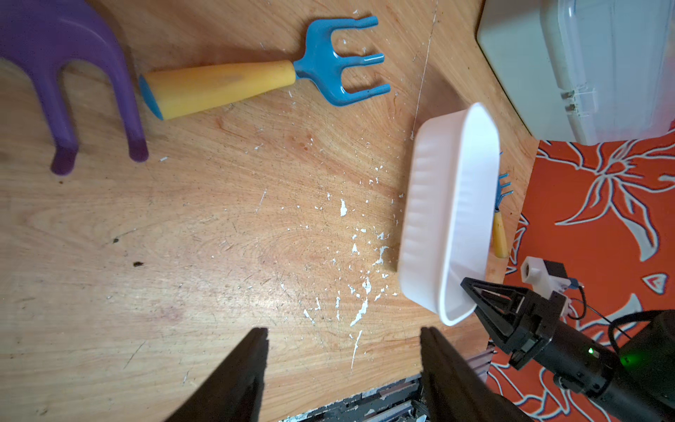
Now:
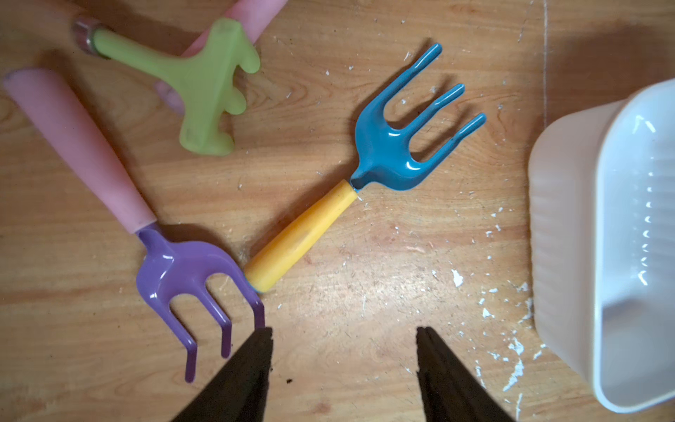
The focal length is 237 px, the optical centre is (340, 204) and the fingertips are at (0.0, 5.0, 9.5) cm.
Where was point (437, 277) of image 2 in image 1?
[329, 201]
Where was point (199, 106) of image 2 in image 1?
out of view
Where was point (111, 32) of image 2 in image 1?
out of view
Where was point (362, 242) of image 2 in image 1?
[279, 136]
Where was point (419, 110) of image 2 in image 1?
[353, 55]
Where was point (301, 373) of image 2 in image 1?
[159, 259]
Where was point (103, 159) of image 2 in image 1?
out of view
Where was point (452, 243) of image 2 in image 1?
[347, 176]
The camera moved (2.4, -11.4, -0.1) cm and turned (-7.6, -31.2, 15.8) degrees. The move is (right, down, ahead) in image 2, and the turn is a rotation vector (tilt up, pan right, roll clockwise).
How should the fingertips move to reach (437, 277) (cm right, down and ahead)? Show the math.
Match in image 1: (329, 201)
Lens distortion: small
With the camera's turn undone = (329, 201) rotated by (7.6, 31.2, -15.8) degrees = (462, 150)
Parallax in y = 150 - 277 = -127 px
Pixels from centre = 150 - 204 = -54 px
Depth = (focal length · move down - pixels from centre · move ahead) / parallax = (237 · (-11.4) - (-54) · (-0.1)) / (-127) = (-2701.8 - 5.4) / (-127) = -2707.2 / (-127) = 21.3 cm
Right of the camera ≈ 8.6 cm
Down from the camera ≈ 6.2 cm
Offset = (right, down, depth) - fingertips = (8.6, 6.2, 21.3) - (0.0, 5.0, 9.5) = (8.6, 1.2, 11.8) cm
Would closing now pinch that exact spot? no
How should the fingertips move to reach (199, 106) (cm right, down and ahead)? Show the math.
Match in image 1: out of view, so can't triangulate
Depth by eye ≈ 13.8 cm
Right of the camera ≈ -8.3 cm
Down from the camera ≈ -5.3 cm
Offset = (right, down, depth) - fingertips = (-8.3, -5.3, 13.8) - (0.0, 5.0, 9.5) = (-8.3, -10.3, 4.3) cm
Would closing now pinch that exact spot? no
